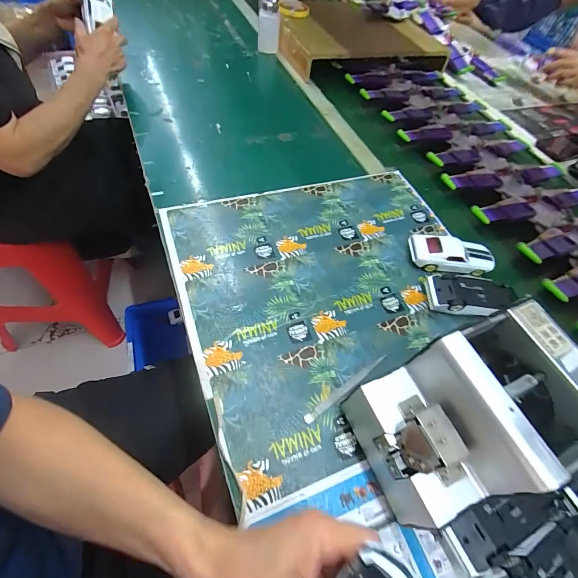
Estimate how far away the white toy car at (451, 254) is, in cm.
49.7
